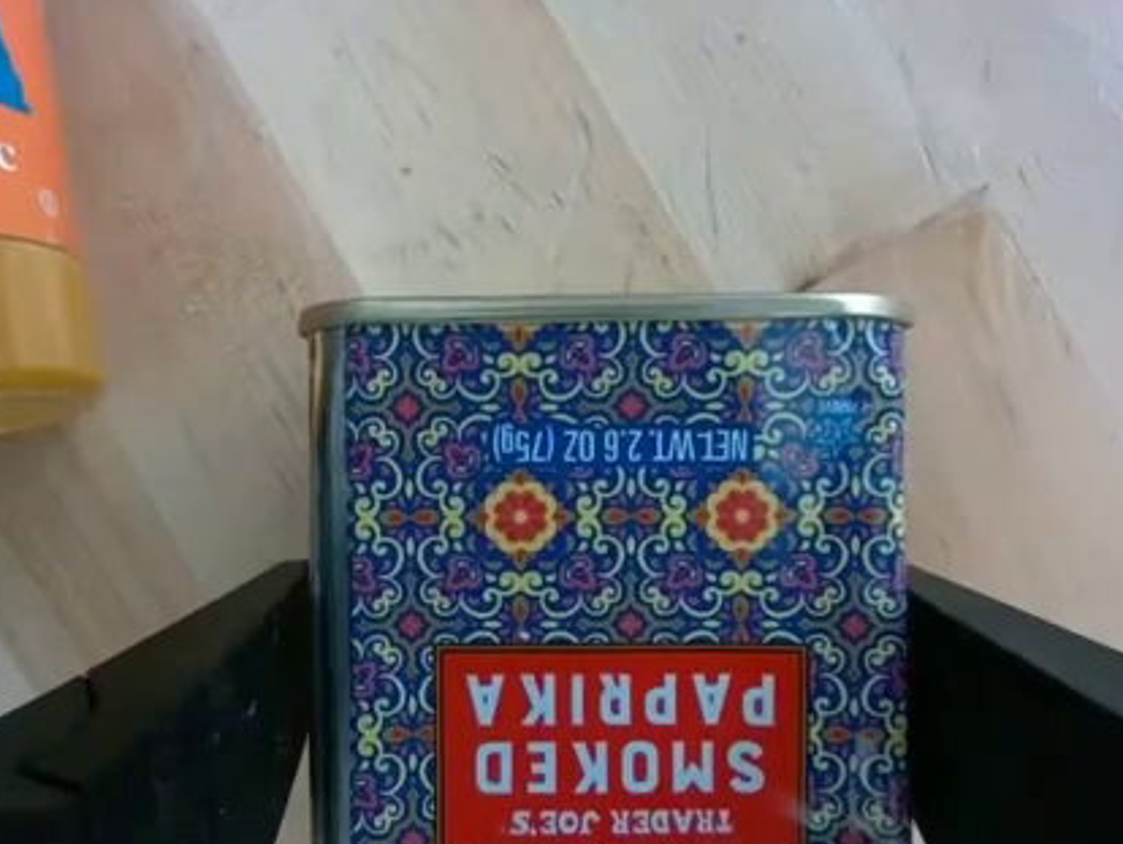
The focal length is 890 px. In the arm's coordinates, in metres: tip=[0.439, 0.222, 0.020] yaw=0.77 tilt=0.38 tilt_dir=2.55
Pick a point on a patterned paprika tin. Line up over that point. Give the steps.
Patterned paprika tin: at (603, 598)
Spot straight below the gripper: (603, 609)
Error right in the picture ≈ -0.001 m
Error up in the picture ≈ 0.004 m
Picture right, in the arm's axes = (cos(yaw), sin(yaw)) = (cos(0.77), sin(0.77)) = (0.718, 0.696)
Picture up, in the arm's axes = (-sin(yaw), cos(yaw)) = (-0.696, 0.718)
Move = error right × picture right + error up × picture up = -0.001 × (0.718, 0.696) + 0.004 × (-0.696, 0.718) = (-0.004, 0.002) m
New position = tip + move = (0.439, 0.222) + (-0.004, 0.002) = (0.435, 0.224) m
Distance to move = √((-0.004)² + 0.002²) = 0.004 m
Lined up already (within 0.02 m)? 0.004 < 0.02, so yes
